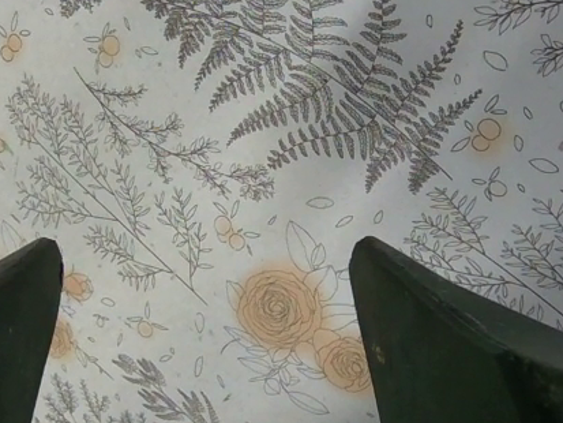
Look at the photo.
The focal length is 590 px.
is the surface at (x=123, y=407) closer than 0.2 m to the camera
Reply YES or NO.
NO.

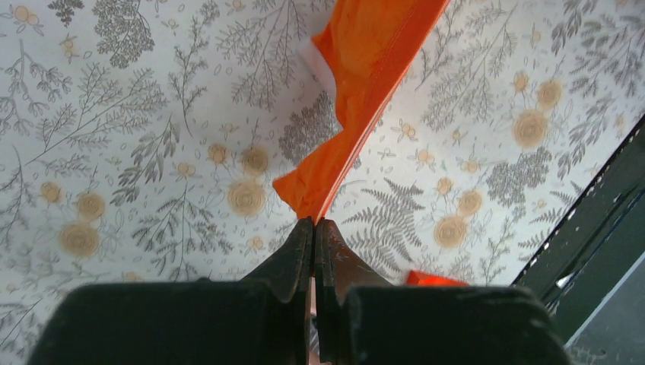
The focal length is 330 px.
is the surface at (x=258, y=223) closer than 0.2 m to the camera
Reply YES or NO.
NO.

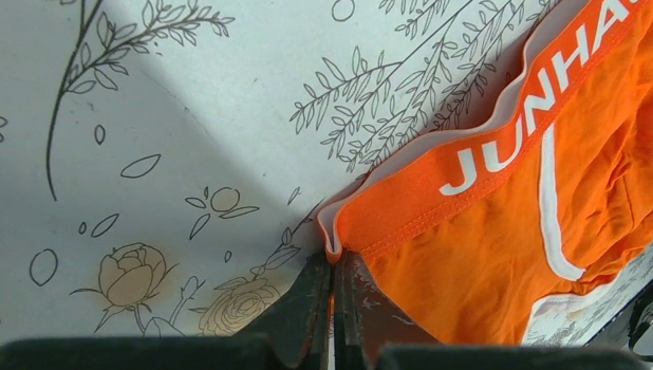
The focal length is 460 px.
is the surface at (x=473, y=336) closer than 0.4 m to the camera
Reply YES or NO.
YES.

